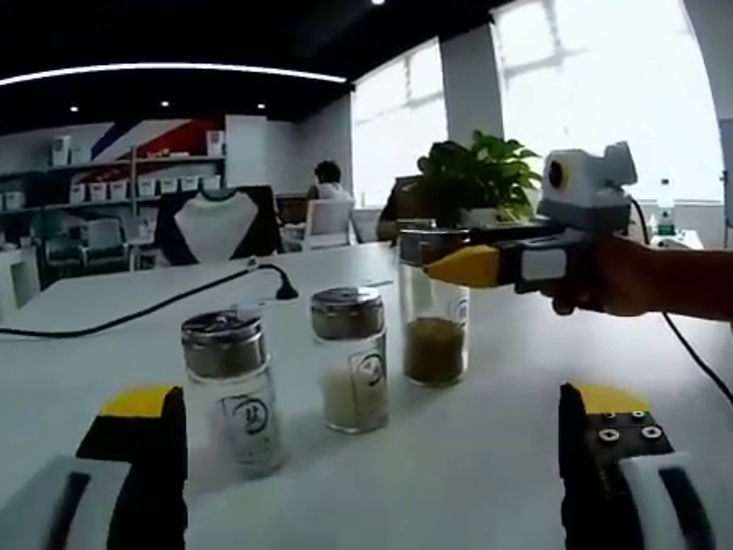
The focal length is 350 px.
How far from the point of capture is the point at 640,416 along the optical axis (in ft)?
0.239

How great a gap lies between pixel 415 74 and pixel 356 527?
3856 mm

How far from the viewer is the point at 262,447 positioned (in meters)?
0.160

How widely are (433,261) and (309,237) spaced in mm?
2472

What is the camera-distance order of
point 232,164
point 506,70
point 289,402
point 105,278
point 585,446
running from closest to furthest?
point 585,446 → point 289,402 → point 105,278 → point 506,70 → point 232,164

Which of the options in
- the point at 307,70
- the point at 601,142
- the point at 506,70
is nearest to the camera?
the point at 601,142

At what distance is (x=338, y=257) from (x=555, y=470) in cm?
92.6

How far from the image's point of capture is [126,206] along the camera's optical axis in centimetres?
382.3

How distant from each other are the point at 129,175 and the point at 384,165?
3.534m

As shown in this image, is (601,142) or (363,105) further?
(363,105)

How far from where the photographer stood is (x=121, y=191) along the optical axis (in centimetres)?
376.0

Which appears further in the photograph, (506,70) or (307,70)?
(307,70)

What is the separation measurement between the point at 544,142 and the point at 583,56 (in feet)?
2.539

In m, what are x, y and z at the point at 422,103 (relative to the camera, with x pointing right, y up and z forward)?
(0.576, 1.770, 3.210)

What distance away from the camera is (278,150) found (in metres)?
5.107

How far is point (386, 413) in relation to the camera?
217 mm

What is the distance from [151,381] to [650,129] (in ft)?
8.453

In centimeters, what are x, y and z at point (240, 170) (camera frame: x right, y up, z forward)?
(-191.8, 154.5, 477.4)

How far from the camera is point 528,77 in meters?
2.178

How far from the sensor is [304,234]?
2.666 m

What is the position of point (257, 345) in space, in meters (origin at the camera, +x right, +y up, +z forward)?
(-0.053, -0.035, 0.160)

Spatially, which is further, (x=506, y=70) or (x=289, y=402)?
(x=506, y=70)

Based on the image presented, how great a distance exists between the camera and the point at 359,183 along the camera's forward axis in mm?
4316
